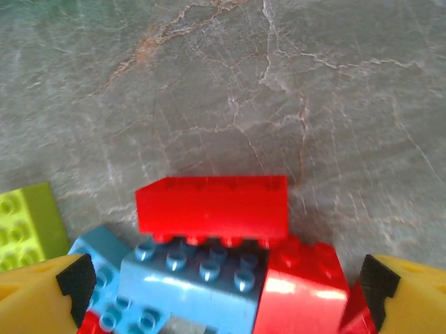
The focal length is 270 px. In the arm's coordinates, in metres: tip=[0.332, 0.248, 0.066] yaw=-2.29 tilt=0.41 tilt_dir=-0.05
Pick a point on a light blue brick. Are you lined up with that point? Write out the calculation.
Light blue brick: pixel (196, 279)
Where the gripper would land: (237, 245)
Gap right in the image: about -0.019 m
Gap up in the image: about -0.018 m
Image right, in the arm's axes = (cos(yaw), sin(yaw)) = (cos(-2.29), sin(-2.29)) = (-0.659, -0.752)
Image up, in the arm's axes = (-sin(yaw), cos(yaw)) = (0.752, -0.659)
Move = gap right * image right + gap up * image up = -0.019 * (-0.659, -0.752) + (-0.018) * (0.752, -0.659) = (-0.001, 0.026) m
Goal = tip + move = (0.332, 0.248) + (-0.001, 0.026) = (0.331, 0.274) m
Distance to move = sqrt((-0.001)^2 + 0.026^2) = 0.026 m
Lined up (within 0.02 m)? 0.026 >= 0.02, so no
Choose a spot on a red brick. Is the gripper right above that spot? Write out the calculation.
Red brick: pixel (212, 204)
Where the gripper would land: (237, 245)
Gap right in the image: about -0.010 m
Gap up in the image: about 0.018 m
Image right, in the arm's axes = (cos(yaw), sin(yaw)) = (cos(-2.29), sin(-2.29)) = (-0.659, -0.752)
Image up, in the arm's axes = (-sin(yaw), cos(yaw)) = (0.752, -0.659)
Move = gap right * image right + gap up * image up = -0.010 * (-0.659, -0.752) + 0.018 * (0.752, -0.659) = (0.020, -0.004) m
Goal = tip + move = (0.332, 0.248) + (0.020, -0.004) = (0.352, 0.244) m
Distance to move = sqrt(0.020^2 + (-0.004)^2) = 0.02040 m
Lined up (within 0.02 m)? 0.02040 >= 0.02, so no
